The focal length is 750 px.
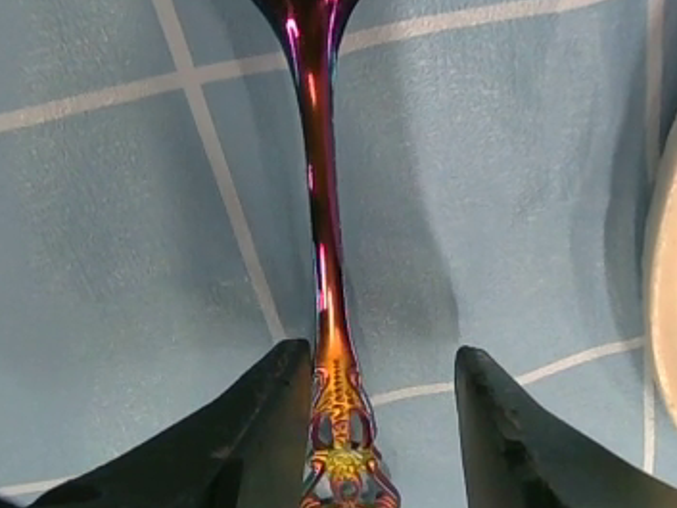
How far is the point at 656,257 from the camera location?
0.464 feet

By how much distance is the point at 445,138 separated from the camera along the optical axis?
0.136m

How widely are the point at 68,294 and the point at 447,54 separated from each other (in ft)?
0.273

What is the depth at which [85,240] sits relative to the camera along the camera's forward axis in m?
0.139

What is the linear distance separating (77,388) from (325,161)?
0.077 metres

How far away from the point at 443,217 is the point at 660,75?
4.8 cm

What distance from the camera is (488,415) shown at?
10.7cm

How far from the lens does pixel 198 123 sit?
12.9cm

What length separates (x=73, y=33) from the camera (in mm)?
119

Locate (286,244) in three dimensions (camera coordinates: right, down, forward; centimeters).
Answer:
(-1.0, -0.2, 14.4)

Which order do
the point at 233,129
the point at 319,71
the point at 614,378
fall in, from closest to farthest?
the point at 319,71, the point at 233,129, the point at 614,378

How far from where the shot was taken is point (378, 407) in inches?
6.72

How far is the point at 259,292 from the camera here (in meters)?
0.150

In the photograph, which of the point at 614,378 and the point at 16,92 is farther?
the point at 614,378

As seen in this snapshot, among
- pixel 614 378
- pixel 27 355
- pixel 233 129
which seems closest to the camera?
pixel 233 129

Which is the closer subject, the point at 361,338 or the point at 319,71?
the point at 319,71

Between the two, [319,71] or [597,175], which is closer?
[319,71]

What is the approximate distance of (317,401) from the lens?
0.500ft

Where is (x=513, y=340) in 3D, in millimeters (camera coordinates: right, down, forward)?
(39, 19, 164)

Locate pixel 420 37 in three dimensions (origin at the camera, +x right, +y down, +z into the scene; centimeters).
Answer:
(1.4, -3.6, 12.5)

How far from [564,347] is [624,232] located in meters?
0.031

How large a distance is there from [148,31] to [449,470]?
12.5 cm
